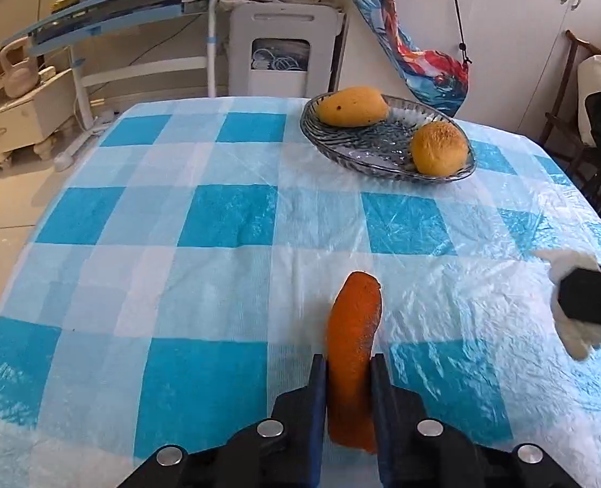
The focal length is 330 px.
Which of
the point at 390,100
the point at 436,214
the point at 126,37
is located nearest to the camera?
the point at 436,214

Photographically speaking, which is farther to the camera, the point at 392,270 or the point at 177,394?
the point at 392,270

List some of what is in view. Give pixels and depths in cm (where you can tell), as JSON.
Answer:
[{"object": "tissue", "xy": [579, 339]}, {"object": "orange peel", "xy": [353, 340], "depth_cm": 11.8}, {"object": "glass dish", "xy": [390, 139]}, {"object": "checked tablecloth", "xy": [240, 234], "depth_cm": 18.1}]

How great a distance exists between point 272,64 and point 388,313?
110.6 cm

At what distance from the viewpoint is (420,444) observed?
65 millimetres

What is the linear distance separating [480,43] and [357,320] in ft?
4.026

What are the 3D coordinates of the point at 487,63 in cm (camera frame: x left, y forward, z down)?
(-64.6, 94.1, -69.3)

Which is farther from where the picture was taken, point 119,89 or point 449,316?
point 119,89

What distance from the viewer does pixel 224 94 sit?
1.134 metres

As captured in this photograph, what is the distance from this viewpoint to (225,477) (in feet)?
0.187

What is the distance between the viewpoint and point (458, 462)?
0.055m

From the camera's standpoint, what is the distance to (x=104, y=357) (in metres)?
0.124

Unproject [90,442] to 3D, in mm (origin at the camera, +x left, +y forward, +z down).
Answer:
(90, 96, 76)

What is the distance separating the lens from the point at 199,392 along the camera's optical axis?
0.119 metres

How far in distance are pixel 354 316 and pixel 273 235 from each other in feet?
0.243

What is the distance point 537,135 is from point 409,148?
134.2 centimetres

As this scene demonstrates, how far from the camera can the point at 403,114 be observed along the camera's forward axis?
29.7 cm

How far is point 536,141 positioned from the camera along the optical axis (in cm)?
114.8
